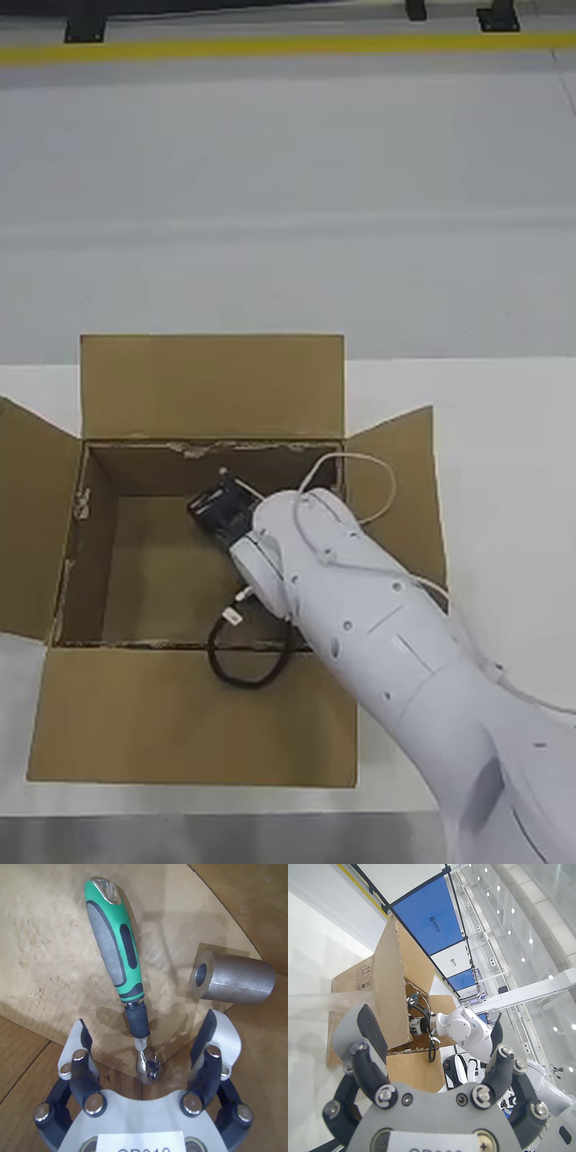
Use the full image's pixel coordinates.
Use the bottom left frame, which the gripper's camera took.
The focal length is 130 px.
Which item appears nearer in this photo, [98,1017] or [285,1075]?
[285,1075]

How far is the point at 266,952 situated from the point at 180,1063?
5.82 inches

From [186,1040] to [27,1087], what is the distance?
17.4cm

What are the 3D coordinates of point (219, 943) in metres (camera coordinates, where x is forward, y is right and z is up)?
(0.112, 0.068, 0.058)

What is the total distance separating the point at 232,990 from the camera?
0.318 ft

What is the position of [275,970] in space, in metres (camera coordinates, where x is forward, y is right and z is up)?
(0.114, 0.128, 0.036)

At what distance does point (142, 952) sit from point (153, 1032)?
0.09 metres

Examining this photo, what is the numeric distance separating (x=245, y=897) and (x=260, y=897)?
0.01 m

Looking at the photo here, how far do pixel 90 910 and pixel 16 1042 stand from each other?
0.16 metres

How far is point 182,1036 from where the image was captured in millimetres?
166

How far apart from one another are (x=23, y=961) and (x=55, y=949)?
36mm

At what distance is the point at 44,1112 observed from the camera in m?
0.06

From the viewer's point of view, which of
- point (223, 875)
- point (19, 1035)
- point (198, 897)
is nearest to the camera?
point (223, 875)

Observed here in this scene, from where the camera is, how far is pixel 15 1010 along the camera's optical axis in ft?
0.48

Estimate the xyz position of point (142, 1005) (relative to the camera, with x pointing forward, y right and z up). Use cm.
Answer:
(12.2, -0.2, 0.1)

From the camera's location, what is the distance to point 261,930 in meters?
0.09

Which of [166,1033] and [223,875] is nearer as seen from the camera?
[223,875]

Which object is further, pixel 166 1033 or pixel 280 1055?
pixel 166 1033

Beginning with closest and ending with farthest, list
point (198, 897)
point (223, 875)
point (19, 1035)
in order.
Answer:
1. point (223, 875)
2. point (198, 897)
3. point (19, 1035)

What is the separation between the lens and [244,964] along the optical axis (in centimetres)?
9.4

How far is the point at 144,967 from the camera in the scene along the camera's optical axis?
12.3 centimetres

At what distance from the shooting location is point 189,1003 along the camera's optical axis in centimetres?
14.3

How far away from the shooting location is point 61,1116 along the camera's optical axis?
0.213 ft
